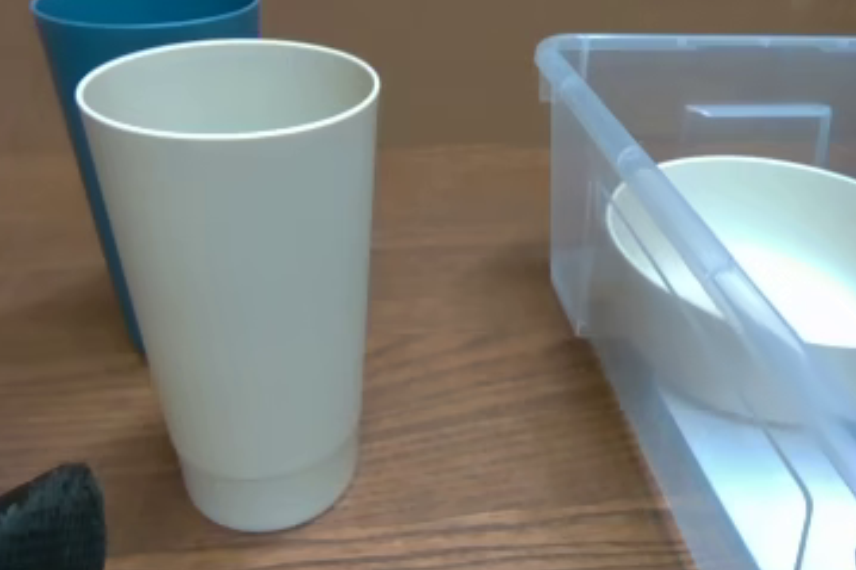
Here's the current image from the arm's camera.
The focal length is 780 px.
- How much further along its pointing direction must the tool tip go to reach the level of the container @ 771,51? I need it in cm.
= 36.2
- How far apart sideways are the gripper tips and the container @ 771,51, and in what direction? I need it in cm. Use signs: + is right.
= +15.7
